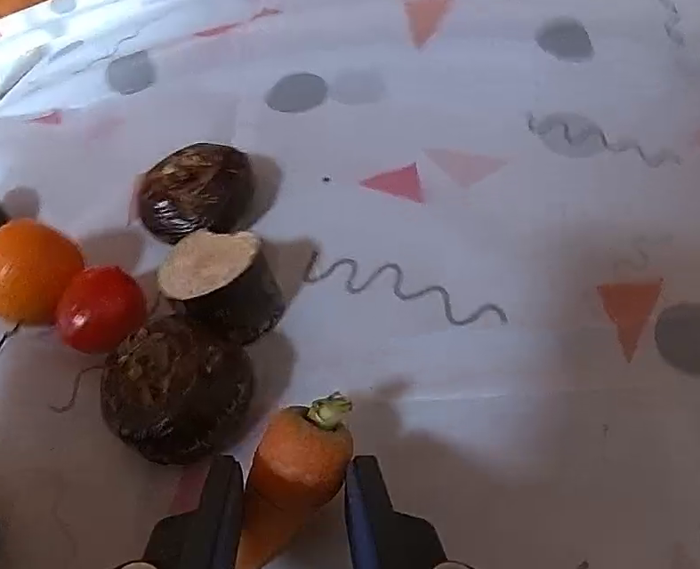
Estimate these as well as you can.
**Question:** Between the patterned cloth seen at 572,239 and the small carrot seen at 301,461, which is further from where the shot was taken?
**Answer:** The patterned cloth is the farther one.

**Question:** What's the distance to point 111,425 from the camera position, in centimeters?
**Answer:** I'd estimate 13.4 cm.

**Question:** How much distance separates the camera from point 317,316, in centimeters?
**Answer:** Close to 17.1 cm.

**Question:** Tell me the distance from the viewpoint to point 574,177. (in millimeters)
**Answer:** 197 mm or so.

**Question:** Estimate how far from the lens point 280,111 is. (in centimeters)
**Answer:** Looks like 24.7 cm.

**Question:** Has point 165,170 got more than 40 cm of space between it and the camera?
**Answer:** No

